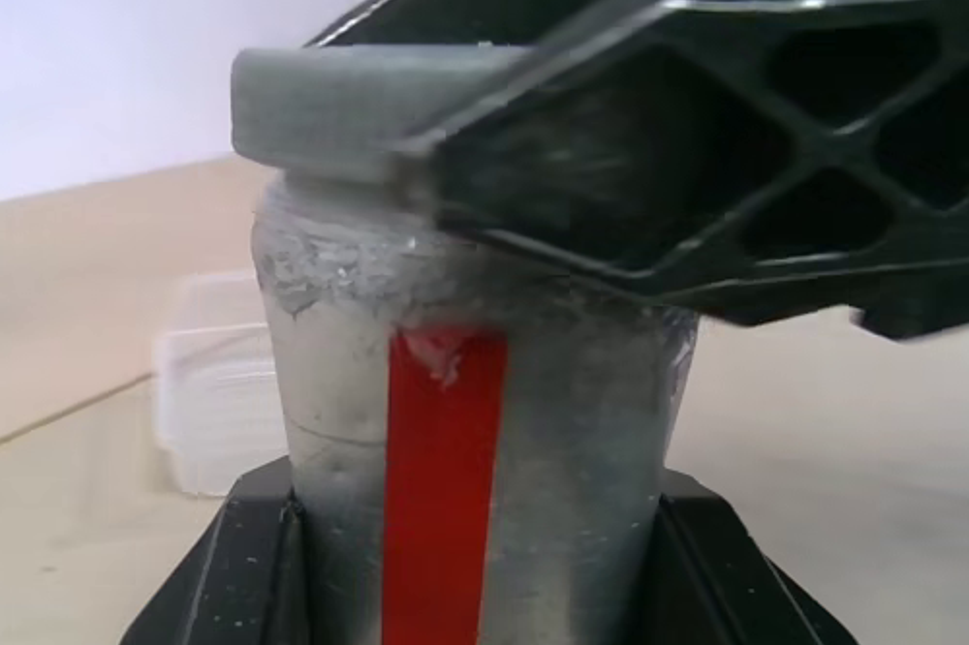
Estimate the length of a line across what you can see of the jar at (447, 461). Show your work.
Actual size ≈ 3.6 cm
Edges: (294, 475), (664, 443)
Size in the image = √((664 - 294)² + (475 - 443)²) = 371 px
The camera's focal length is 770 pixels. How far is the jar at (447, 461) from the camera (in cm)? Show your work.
Distance from the camera = focal length · actual size / size in the image = 770 · 3.6 / 371 = 7.5 cm
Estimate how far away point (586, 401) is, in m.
0.063
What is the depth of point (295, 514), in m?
0.079
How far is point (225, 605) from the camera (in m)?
0.066
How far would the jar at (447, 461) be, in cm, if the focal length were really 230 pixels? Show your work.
Distance from the camera = focal length · actual size / size in the image = 230 · 3.6 / 371 = 2.2 cm
